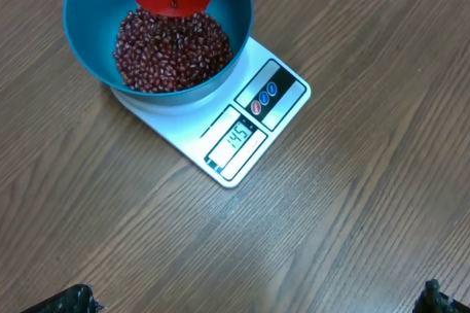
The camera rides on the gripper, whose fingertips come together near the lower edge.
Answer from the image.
- how should the end effector move to reach the blue bowl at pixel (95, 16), relative to itself
- To get to the blue bowl: 15.8cm to the left, 7.8cm up and 28.6cm forward.
- left shift needed to align gripper with the white scale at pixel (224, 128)?
- Yep.
- If the gripper moves 70cm in the direction it points, is it still short of the white scale, or not?
- Nope.
